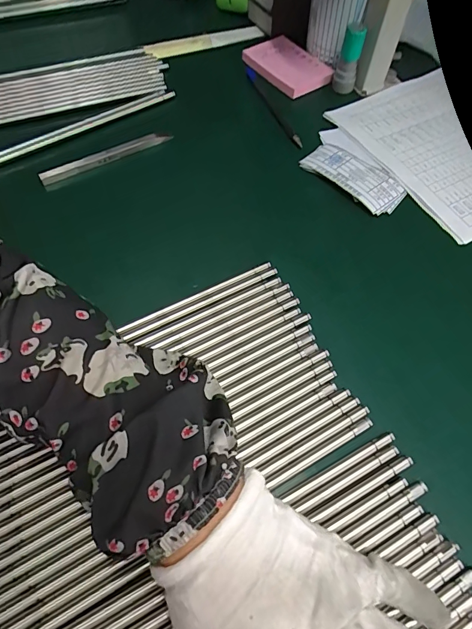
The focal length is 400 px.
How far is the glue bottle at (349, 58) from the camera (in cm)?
44.6
